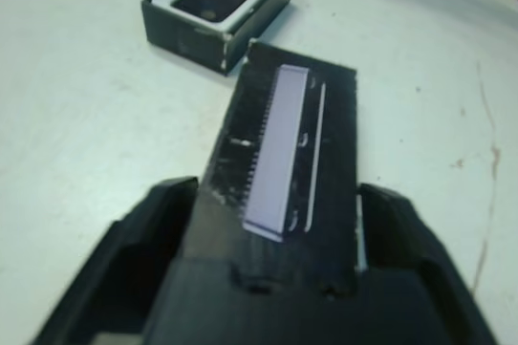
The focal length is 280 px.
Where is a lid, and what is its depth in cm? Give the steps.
Location: (282, 162)
Edges: (215, 150), (356, 189)
Apparent size = sqrt((356 - 215)^2 + (189 - 150)^2) = 146 px
Physical size ≈ 5.4 cm
Depth = focal length * physical size / apparent size = 280 * 5.4 / 146 = 10.4 cm
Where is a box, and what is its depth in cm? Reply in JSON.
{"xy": [212, 17], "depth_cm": 14.9}
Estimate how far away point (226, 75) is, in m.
0.160
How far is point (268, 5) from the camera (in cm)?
17.3
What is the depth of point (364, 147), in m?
0.158
